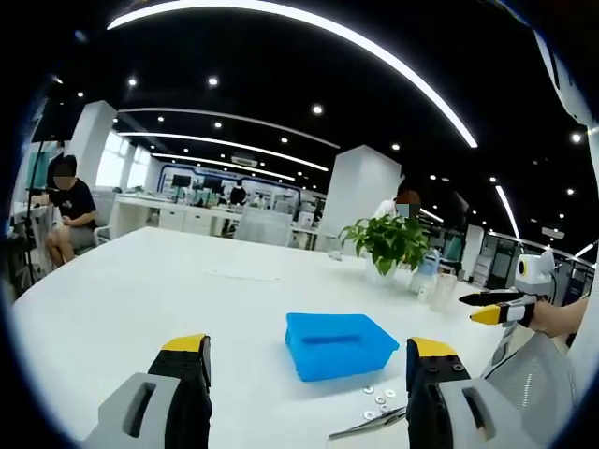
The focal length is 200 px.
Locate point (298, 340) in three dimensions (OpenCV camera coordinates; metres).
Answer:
(-0.017, 0.135, 0.255)

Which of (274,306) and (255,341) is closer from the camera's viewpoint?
(255,341)

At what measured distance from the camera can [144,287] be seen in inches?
12.64

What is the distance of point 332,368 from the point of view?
0.23 meters

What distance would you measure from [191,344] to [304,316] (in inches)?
10.16

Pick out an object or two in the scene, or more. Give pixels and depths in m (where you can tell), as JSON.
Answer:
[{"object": "white table", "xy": [140, 299]}, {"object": "blue container", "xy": [339, 342], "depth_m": 0.340}, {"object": "potted plant", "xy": [388, 241], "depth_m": 0.699}]

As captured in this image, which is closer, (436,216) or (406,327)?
(406,327)

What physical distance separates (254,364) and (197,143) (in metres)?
5.75

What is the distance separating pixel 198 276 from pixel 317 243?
3027 mm

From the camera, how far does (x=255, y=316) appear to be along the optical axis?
37.5cm

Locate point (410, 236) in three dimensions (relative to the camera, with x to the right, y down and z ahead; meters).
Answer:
(0.395, -0.031, 0.711)

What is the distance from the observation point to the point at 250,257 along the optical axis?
0.81 meters

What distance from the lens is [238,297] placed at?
17.18 inches

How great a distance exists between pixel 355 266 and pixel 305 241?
2.65m

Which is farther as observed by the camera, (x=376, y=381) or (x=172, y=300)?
(x=172, y=300)

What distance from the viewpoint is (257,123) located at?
3372 mm

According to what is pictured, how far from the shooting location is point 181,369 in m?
0.06

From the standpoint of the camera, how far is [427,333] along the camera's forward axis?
42.4cm
